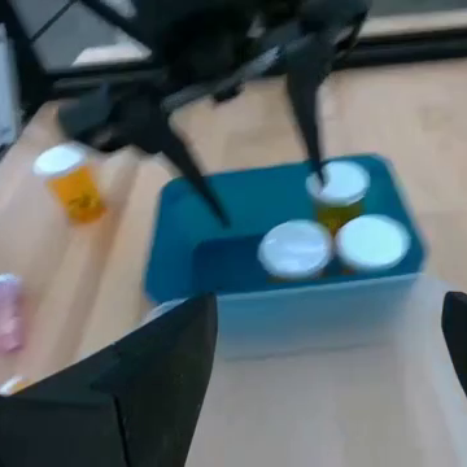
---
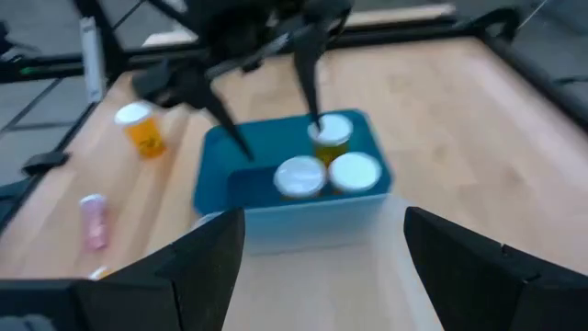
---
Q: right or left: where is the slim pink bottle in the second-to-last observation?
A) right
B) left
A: B)
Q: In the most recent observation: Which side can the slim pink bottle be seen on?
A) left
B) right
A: A)
